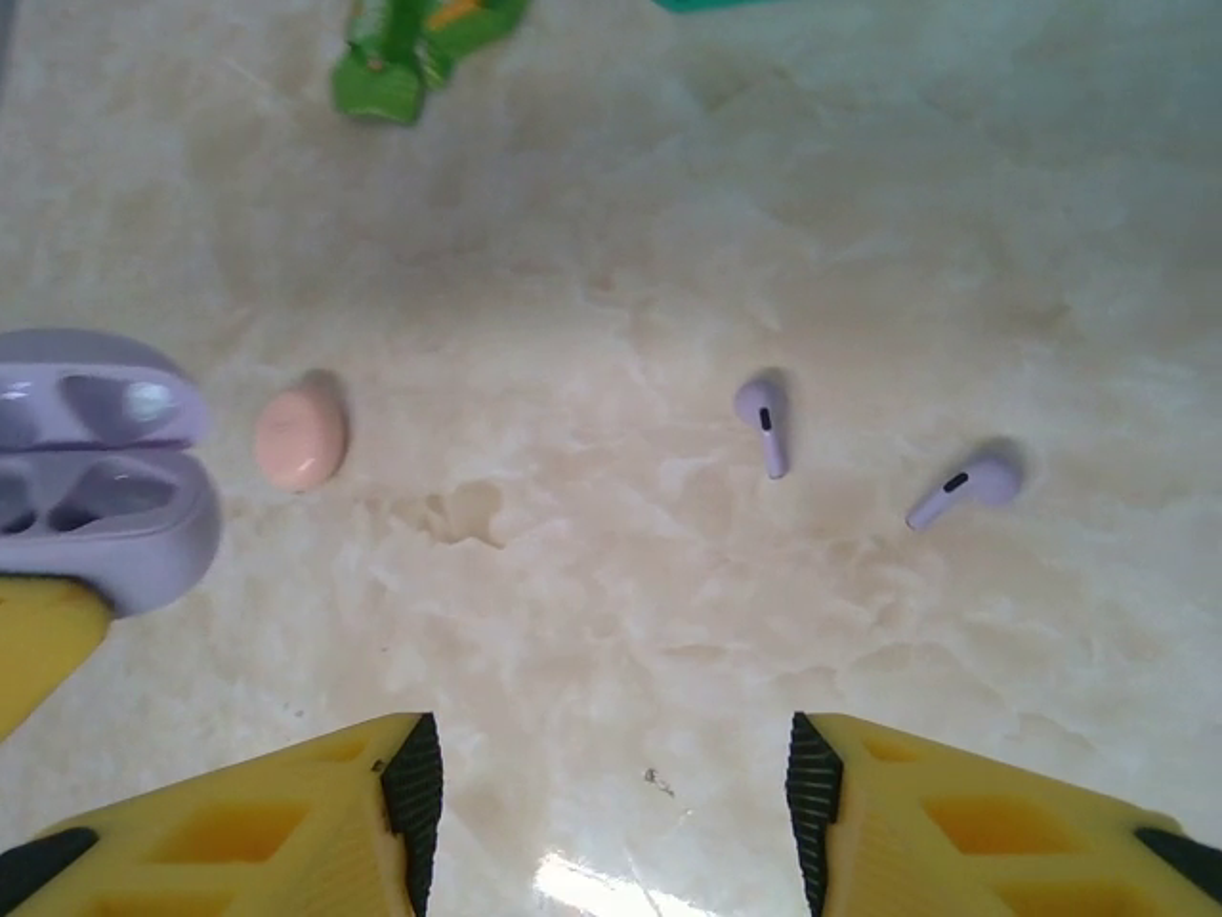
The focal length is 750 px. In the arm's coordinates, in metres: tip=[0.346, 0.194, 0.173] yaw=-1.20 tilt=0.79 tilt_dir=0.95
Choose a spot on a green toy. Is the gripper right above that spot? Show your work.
Green toy: at (411, 48)
Spot straight below the gripper: (866, 663)
Gap right in the image ≈ -0.186 m
Gap up in the image ≈ 0.280 m
Image right, in the arm's axes = (cos(yaw), sin(yaw)) = (cos(-1.20), sin(-1.20)) = (0.362, -0.932)
Image up, in the arm's axes = (-sin(yaw), cos(yaw)) = (0.932, 0.362)
Move = gap right * image right + gap up * image up = -0.186 * (0.362, -0.932) + 0.280 * (0.932, 0.362) = (0.194, 0.275) m
New position = tip + move = (0.346, 0.194) + (0.194, 0.275) = (0.540, 0.469) m
Distance to move = sqrt(0.194^2 + 0.275^2) = 0.337 m
Lined up (within 0.02 m)? 0.337 >= 0.02, so no
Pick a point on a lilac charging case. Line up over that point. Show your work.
Lilac charging case: at (96, 469)
Spot straight below the gripper: (866, 663)
Gap right in the image ≈ -0.093 m
Gap up in the image ≈ 0.042 m
Image right, in the arm's axes = (cos(yaw), sin(yaw)) = (cos(-1.20), sin(-1.20)) = (0.362, -0.932)
Image up, in the arm's axes = (-sin(yaw), cos(yaw)) = (0.932, 0.362)
Move = gap right * image right + gap up * image up = -0.093 * (0.362, -0.932) + 0.042 * (0.932, 0.362) = (0.005, 0.102) m
New position = tip + move = (0.346, 0.194) + (0.005, 0.102) = (0.351, 0.296) m
Distance to move = sqrt(0.005^2 + 0.102^2) = 0.102 m
Lined up to begin with (within 0.02 m)? 0.102 >= 0.02, so no
